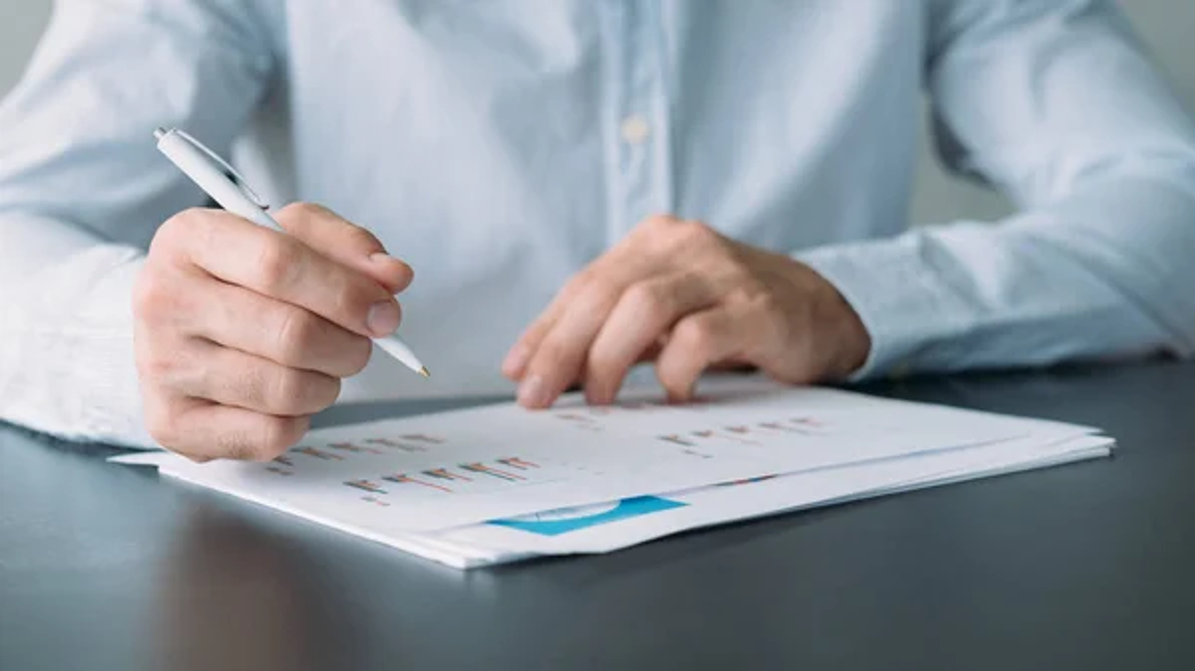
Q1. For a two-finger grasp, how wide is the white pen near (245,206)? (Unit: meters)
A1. 0.010 m

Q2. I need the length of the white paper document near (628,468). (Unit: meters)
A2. 0.331 m

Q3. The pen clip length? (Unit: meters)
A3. 0.045 m

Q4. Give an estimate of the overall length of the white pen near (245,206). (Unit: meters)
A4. 0.123 m

